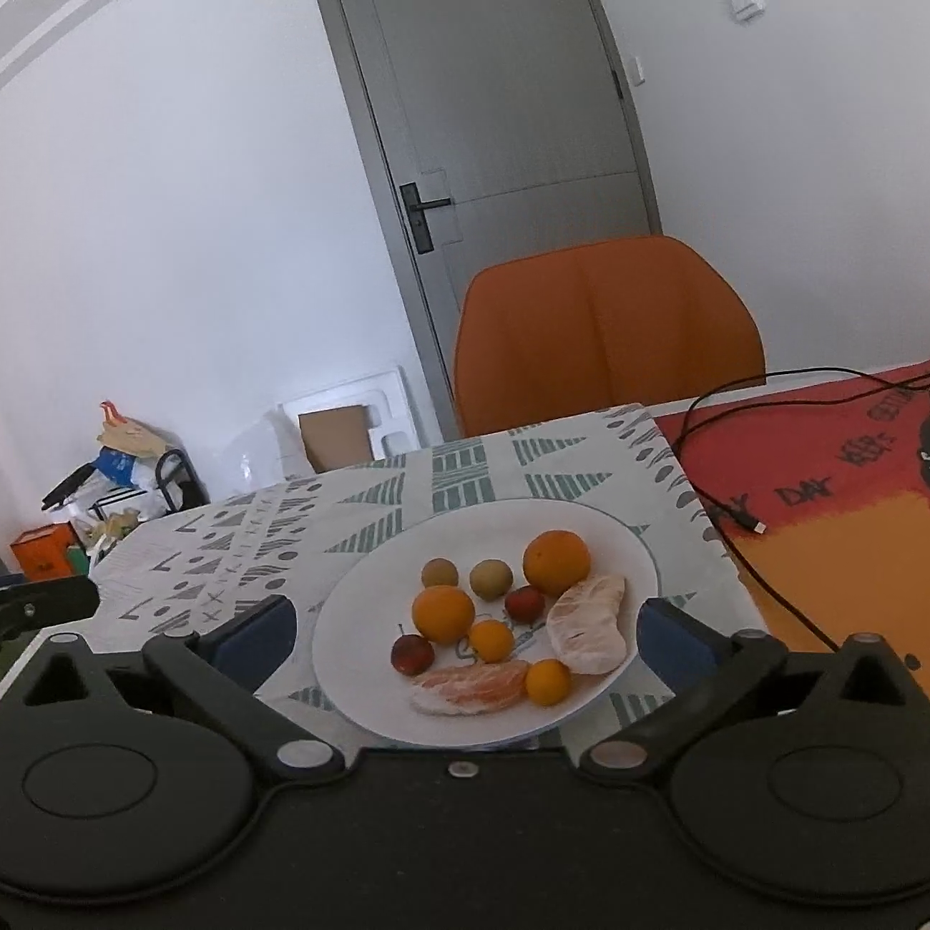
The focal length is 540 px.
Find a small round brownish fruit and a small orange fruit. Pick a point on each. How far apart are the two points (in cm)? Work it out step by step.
Small round brownish fruit: at (413, 654), depth ≈ 29.7 cm
Small orange fruit: at (441, 608), depth ≈ 30.8 cm
Offset across the image ≈ 3.0 cm
Depth offset = 30.8 - 29.7 = 1.1 cm
Total distance = √(offset across the image² + depth offset²) = √(3.0² + 1.1²) = 3.2 cm
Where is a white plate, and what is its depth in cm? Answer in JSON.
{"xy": [362, 618], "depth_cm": 33.1}
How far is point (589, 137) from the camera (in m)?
1.43
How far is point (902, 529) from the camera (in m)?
0.28
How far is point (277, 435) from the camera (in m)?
1.70
